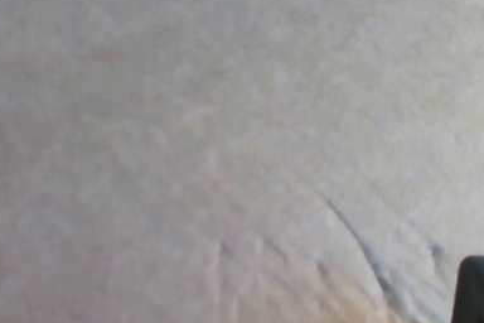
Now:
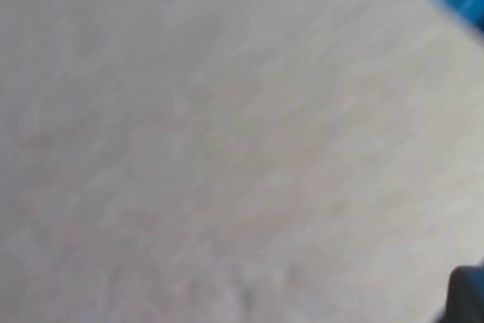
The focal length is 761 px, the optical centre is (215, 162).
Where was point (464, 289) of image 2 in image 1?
on the gripper
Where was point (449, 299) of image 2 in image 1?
on the gripper
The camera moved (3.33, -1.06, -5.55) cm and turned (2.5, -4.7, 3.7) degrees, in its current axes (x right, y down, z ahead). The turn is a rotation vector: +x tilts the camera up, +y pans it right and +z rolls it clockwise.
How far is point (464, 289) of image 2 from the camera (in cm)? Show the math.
In image 1: it moves with the camera, so can't triangulate
Depth by eye ≈ 10.9 cm
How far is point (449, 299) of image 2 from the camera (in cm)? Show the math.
In image 1: it moves with the camera, so can't triangulate
Depth by eye ≈ 11.6 cm
